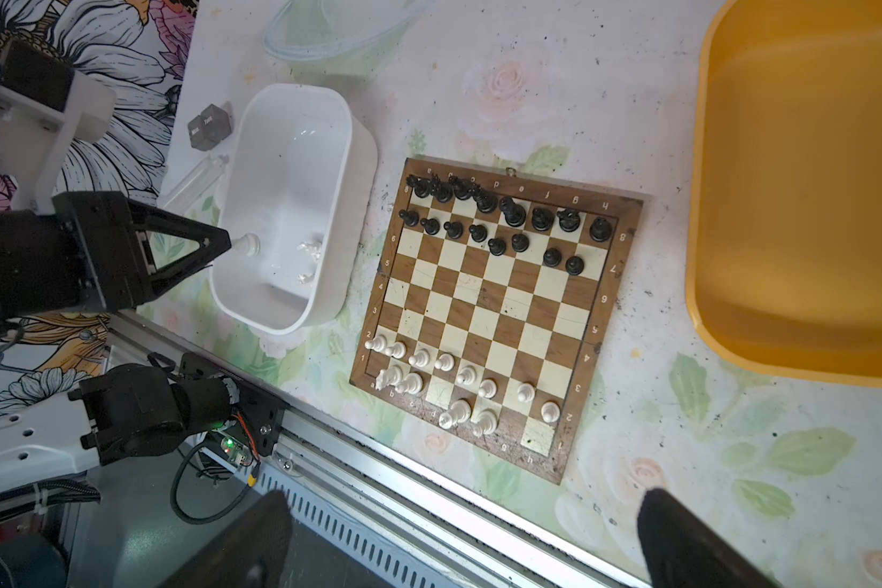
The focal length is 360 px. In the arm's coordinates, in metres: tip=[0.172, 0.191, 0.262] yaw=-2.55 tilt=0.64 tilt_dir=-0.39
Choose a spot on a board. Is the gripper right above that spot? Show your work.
Board: pixel (519, 318)
Going straight down, the gripper lands at: (566, 378)
Error right in the picture ≈ -0.041 m
Error up in the picture ≈ 0.050 m
Picture right, in the arm's axes = (cos(yaw), sin(yaw)) = (cos(-2.55), sin(-2.55)) = (-0.830, -0.558)
Picture up, in the arm's axes = (-sin(yaw), cos(yaw)) = (0.558, -0.830)
Move = error right · picture right + error up · picture up = -0.041 · (-0.830, -0.558) + 0.050 · (0.558, -0.830) = (0.062, -0.019) m
Goal = tip + move = (0.172, 0.191) + (0.062, -0.019) = (0.234, 0.172) m
Length of the move = √(0.062² + (-0.019)²) = 0.065 m
Lined up (within 0.02 m)? 0.065 ≥ 0.02, so no
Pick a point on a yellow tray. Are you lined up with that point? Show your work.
Yellow tray: pixel (836, 280)
Going straight down, the gripper lands at: (566, 378)
Error right in the picture ≈ 0.191 m
Error up in the picture ≈ 0.074 m
Picture right, in the arm's axes = (cos(yaw), sin(yaw)) = (cos(-2.55), sin(-2.55)) = (-0.830, -0.558)
Picture up, in the arm's axes = (-sin(yaw), cos(yaw)) = (0.558, -0.830)
Move = error right · picture right + error up · picture up = 0.191 · (-0.830, -0.558) + 0.074 · (0.558, -0.830) = (-0.117, -0.168) m
Goal = tip + move = (0.172, 0.191) + (-0.117, -0.168) = (0.055, 0.023) m
Length of the move = √((-0.117)² + (-0.168)²) = 0.205 m
Lined up (within 0.02 m)? 0.205 ≥ 0.02, so no
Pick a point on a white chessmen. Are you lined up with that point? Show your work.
White chessmen: pixel (455, 415)
Going straight down, the gripper lands at: (566, 378)
Error right in the picture ≈ -0.093 m
Error up in the picture ≈ -0.031 m
Picture right, in the arm's axes = (cos(yaw), sin(yaw)) = (cos(-2.55), sin(-2.55)) = (-0.830, -0.558)
Picture up, in the arm's axes = (-sin(yaw), cos(yaw)) = (0.558, -0.830)
Move = error right · picture right + error up · picture up = -0.093 · (-0.830, -0.558) + (-0.031) · (0.558, -0.830) = (0.060, 0.078) m
Goal = tip + move = (0.172, 0.191) + (0.060, 0.078) = (0.232, 0.269) m
Length of the move = √(0.060² + 0.078²) = 0.098 m
Lined up (within 0.02 m)? 0.098 ≥ 0.02, so no
